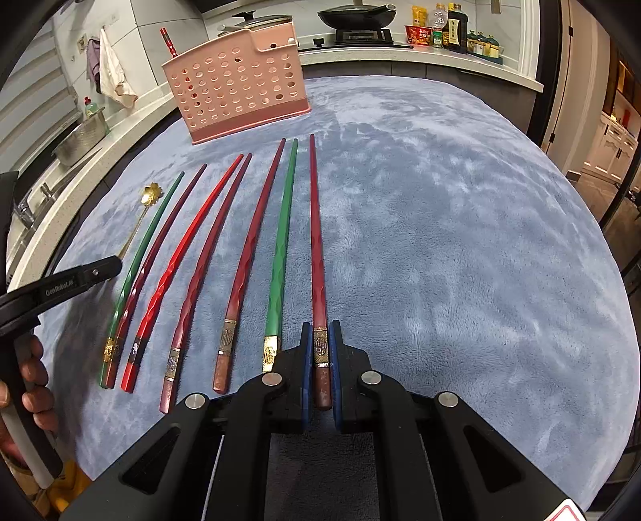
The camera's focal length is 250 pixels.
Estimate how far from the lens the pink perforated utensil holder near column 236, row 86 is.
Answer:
24.4 centimetres
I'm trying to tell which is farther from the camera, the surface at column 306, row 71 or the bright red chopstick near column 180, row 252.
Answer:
the surface at column 306, row 71
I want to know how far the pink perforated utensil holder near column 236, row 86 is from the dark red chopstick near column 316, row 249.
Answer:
26.8 centimetres
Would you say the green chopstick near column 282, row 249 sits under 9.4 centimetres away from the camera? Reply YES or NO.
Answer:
NO
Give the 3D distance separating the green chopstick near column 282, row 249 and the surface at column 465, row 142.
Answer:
20.8 centimetres
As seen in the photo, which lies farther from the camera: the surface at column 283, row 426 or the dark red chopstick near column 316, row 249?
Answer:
the dark red chopstick near column 316, row 249
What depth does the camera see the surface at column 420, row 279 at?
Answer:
12.7 centimetres
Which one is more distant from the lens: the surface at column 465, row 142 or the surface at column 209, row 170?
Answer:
the surface at column 209, row 170
